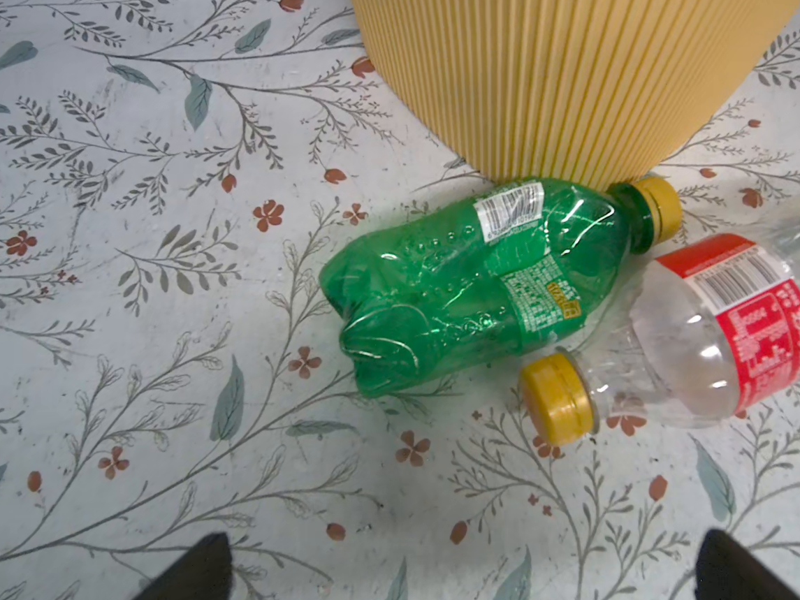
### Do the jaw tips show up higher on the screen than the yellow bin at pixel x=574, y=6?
No.

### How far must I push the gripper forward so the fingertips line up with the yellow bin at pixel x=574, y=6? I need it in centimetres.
Around 10.1 centimetres forward.

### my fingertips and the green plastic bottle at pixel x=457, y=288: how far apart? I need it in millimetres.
Approximately 106 millimetres.

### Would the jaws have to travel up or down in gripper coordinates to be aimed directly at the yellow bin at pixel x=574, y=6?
Move up.

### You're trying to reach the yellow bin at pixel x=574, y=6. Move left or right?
Right.

